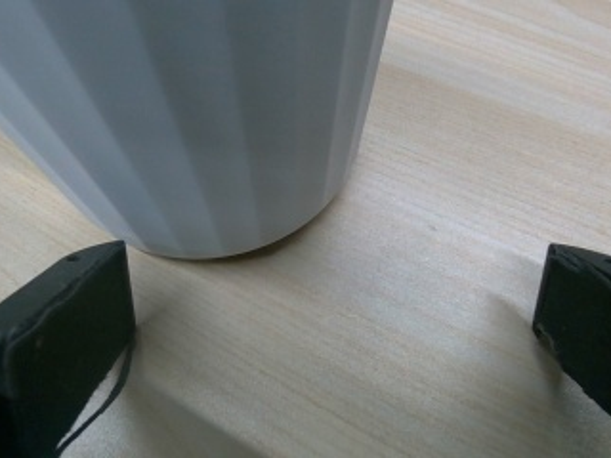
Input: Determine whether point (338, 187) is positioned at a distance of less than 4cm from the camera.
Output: No
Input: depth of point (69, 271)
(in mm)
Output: 67mm
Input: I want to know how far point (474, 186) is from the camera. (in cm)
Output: 11.8cm
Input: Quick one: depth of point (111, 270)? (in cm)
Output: 7.3cm
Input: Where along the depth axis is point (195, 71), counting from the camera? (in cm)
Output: 5.1cm
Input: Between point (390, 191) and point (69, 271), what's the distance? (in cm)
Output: 8.1cm
